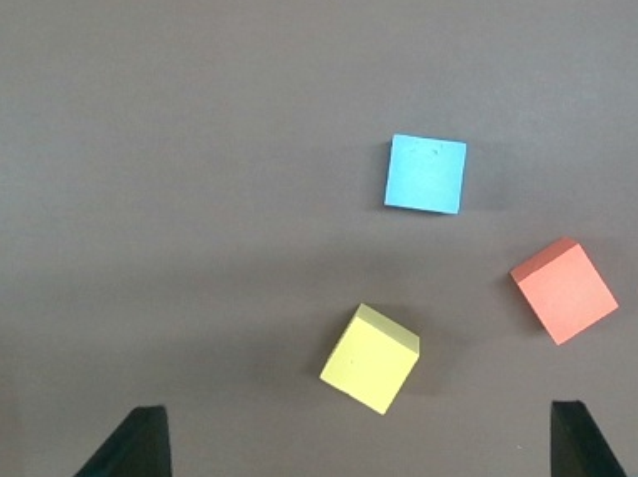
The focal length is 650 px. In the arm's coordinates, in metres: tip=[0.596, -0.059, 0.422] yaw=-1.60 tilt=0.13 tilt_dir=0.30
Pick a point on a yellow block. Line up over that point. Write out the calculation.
Yellow block: pixel (374, 356)
Spot straight below the gripper: (407, 248)
Gap right in the image ≈ -0.026 m
Gap up in the image ≈ -0.083 m
Image right, in the arm's axes = (cos(yaw), sin(yaw)) = (cos(-1.60), sin(-1.60)) = (-0.029, -1.000)
Image up, in the arm's axes = (-sin(yaw), cos(yaw)) = (1.000, -0.029)
Move = gap right × image right + gap up × image up = -0.026 × (-0.029, -1.000) + (-0.083) × (1.000, -0.029) = (-0.082, 0.028) m
Target = tip + move = (0.596, -0.059) + (-0.082, 0.028) = (0.514, -0.031) m
Length of the move = √((-0.082)² + 0.028²) = 0.087 m
Lined up before moving (within 0.02 m)? 0.087 ≥ 0.02, so no
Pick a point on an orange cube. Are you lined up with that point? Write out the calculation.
Orange cube: pixel (563, 289)
Spot straight below the gripper: (407, 248)
Gap right in the image ≈ 0.131 m
Gap up in the image ≈ -0.030 m
Image right, in the arm's axes = (cos(yaw), sin(yaw)) = (cos(-1.60), sin(-1.60)) = (-0.029, -1.000)
Image up, in the arm's axes = (-sin(yaw), cos(yaw)) = (1.000, -0.029)
Move = gap right × image right + gap up × image up = 0.131 × (-0.029, -1.000) + (-0.030) × (1.000, -0.029) = (-0.034, -0.130) m
Target = tip + move = (0.596, -0.059) + (-0.034, -0.130) = (0.562, -0.189) m
Length of the move = √((-0.034)² + (-0.130)²) = 0.134 m
Lined up (within 0.02 m)? 0.134 ≥ 0.02, so no
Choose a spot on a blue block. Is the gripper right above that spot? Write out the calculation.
Blue block: pixel (426, 167)
Spot straight below the gripper: (407, 248)
Gap right in the image ≈ 0.018 m
Gap up in the image ≈ 0.072 m
Image right, in the arm's axes = (cos(yaw), sin(yaw)) = (cos(-1.60), sin(-1.60)) = (-0.029, -1.000)
Image up, in the arm's axes = (-sin(yaw), cos(yaw)) = (1.000, -0.029)
Move = gap right × image right + gap up × image up = 0.018 × (-0.029, -1.000) + 0.072 × (1.000, -0.029) = (0.071, -0.020) m
Target = tip + move = (0.596, -0.059) + (0.071, -0.020) = (0.667, -0.079) m
Length of the move = √(0.071² + (-0.020)²) = 0.074 m
Lined up (within 0.02 m)? 0.074 ≥ 0.02, so no
